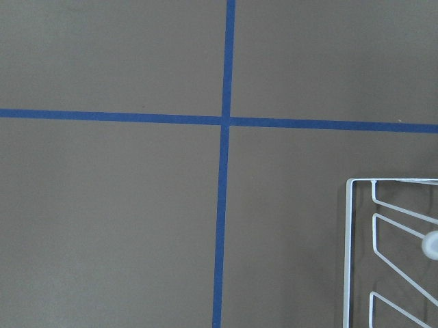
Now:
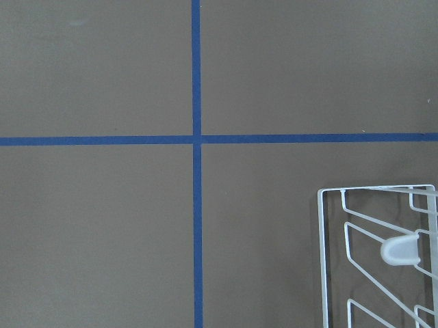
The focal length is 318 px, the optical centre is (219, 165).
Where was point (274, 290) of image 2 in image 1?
[296, 277]
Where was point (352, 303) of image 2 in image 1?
[374, 295]
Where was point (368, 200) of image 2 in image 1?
[399, 192]
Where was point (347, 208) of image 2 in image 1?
[377, 199]
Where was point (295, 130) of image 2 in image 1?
[327, 116]
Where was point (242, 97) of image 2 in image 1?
[274, 79]
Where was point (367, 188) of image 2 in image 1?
[399, 180]
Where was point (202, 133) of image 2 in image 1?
[231, 115]
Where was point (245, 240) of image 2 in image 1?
[269, 226]
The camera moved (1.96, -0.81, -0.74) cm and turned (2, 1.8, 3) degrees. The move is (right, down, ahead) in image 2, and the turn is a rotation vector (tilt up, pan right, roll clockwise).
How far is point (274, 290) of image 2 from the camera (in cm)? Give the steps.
In image 1: (296, 277)
Lens distortion: small
Without the rotation = (296, 277) rotated by (-2, -1.8, -3) degrees = (292, 285)
Parallax in x = 292 - 274 = 18 px
Pixels from centre = 292 - 219 = 73 px
Depth = (focal length * move right - pixels from centre * move ahead) / parallax = (318 * 1.96 - 73 * (-0.74)) / 18 = (623.28 - (-54.02)) / 18 = 677.3 / 18 = 37.6 cm
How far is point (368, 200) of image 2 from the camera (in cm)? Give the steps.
In image 1: (399, 192)
Lens distortion: small
Without the rotation = (399, 192) rotated by (-2, -1.8, -3) degrees = (388, 194)
Parallax in x = 388 - 368 = 20 px
Pixels from centre = 388 - 219 = 169 px
Depth = (focal length * move right - pixels from centre * move ahead) / parallax = (318 * 1.96 - 169 * (-0.74)) / 20 = (623.28 - (-125.06)) / 20 = 748.34 / 20 = 37.4 cm
